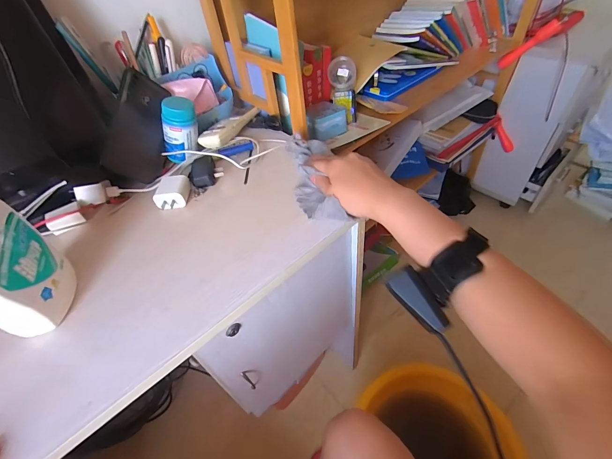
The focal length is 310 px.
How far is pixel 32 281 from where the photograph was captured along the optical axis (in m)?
0.31

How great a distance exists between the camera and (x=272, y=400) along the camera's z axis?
2.165 feet

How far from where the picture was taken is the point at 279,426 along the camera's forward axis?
0.85m

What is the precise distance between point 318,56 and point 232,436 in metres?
0.98

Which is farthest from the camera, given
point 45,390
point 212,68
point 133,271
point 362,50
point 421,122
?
point 421,122

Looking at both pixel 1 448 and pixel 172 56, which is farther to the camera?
pixel 172 56

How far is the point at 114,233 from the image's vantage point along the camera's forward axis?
1.421 ft

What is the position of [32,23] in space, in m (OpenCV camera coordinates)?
(-0.357, -0.270, 0.403)

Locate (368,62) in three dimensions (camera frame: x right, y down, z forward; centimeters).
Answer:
(14.1, -38.1, 70.1)

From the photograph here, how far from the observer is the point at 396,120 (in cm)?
68.7

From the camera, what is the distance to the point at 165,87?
1.690ft

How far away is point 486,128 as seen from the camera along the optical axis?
1097 mm

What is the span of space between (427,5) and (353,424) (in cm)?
96.1

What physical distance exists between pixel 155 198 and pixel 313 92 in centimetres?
39.5

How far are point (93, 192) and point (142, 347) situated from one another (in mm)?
268

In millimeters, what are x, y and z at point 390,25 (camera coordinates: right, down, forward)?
(223, -539, 816)

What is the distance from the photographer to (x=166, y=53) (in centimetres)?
53.3

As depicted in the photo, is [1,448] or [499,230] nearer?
[1,448]

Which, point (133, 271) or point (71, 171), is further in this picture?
point (71, 171)

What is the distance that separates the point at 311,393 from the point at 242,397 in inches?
16.89

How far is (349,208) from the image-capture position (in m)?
0.38

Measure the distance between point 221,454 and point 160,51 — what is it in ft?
3.15

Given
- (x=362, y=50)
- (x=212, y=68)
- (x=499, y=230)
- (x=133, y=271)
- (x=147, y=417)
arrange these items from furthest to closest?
(x=499, y=230) > (x=147, y=417) > (x=362, y=50) > (x=212, y=68) > (x=133, y=271)
